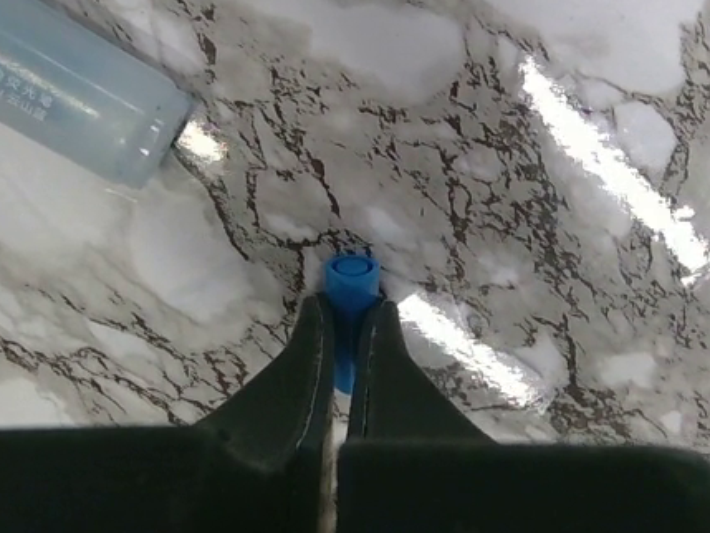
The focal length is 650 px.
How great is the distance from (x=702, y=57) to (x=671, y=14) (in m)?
0.012

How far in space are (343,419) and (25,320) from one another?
0.343 ft

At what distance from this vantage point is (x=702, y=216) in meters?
0.142

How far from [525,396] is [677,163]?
68mm

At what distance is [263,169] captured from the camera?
0.137m

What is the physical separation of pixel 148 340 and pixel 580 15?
119 mm

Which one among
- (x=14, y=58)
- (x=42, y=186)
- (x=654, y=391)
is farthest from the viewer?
(x=654, y=391)

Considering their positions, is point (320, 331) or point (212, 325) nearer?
point (320, 331)

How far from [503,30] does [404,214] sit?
0.043m

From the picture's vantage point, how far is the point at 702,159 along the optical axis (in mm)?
135

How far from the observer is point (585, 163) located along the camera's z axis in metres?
0.136

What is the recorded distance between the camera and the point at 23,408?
0.167 meters

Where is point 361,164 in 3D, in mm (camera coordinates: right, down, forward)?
(1, -21, 136)

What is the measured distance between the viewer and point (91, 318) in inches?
6.08

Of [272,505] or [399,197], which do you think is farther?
[399,197]

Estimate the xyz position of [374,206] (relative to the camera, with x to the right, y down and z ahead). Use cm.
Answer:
(0.4, -1.3, 14.1)

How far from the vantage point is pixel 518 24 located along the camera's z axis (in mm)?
122

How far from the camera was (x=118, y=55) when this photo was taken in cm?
11.8

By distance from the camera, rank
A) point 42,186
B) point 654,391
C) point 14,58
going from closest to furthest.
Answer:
point 14,58, point 42,186, point 654,391

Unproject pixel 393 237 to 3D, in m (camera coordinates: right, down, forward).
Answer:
(0.009, -0.007, 0.144)

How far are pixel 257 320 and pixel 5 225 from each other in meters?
0.058

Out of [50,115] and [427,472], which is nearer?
[427,472]

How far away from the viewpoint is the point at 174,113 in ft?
0.401
